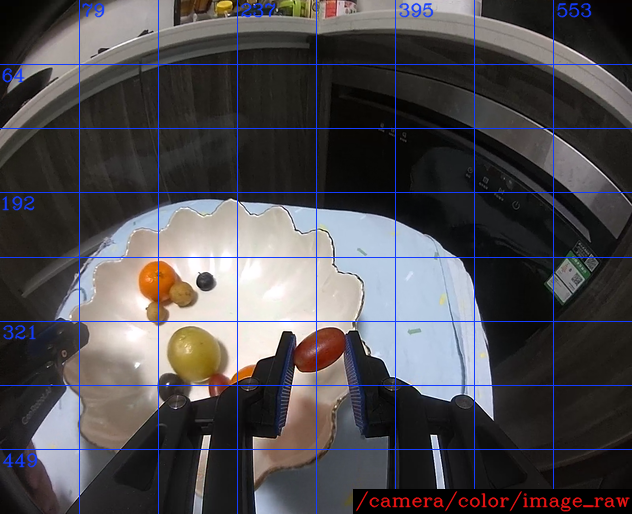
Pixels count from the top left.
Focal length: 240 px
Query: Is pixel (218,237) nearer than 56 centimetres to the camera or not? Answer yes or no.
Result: Yes
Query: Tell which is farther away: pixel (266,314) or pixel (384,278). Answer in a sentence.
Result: Looking at pixel (266,314) and pixel (384,278), the one further back is pixel (384,278).
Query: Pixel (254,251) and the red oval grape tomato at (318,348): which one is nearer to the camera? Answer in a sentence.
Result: Of pixel (254,251) and the red oval grape tomato at (318,348), nearest the camera position is the red oval grape tomato at (318,348).
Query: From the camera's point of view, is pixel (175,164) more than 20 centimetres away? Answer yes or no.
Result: Yes
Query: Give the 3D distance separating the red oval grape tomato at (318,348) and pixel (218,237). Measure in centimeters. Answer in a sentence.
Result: The vector from the red oval grape tomato at (318,348) to pixel (218,237) has a length of 20.2 centimetres.
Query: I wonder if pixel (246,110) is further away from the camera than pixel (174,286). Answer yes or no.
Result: Yes
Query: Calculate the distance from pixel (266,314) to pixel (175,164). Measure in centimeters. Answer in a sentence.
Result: In the real scene, pixel (266,314) and pixel (175,164) are separated by 41.1 centimetres, point to point.
